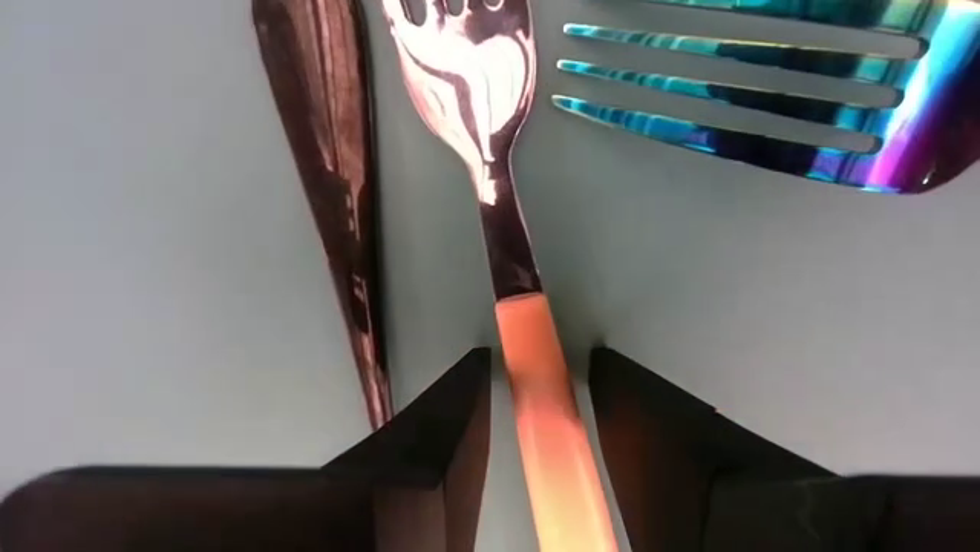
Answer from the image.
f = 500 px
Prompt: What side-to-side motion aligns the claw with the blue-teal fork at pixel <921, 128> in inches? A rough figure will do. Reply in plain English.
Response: Maybe 2 inches right.

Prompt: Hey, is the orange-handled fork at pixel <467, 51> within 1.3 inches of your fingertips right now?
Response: no

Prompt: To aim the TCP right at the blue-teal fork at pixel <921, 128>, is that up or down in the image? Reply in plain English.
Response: Needs to go up.

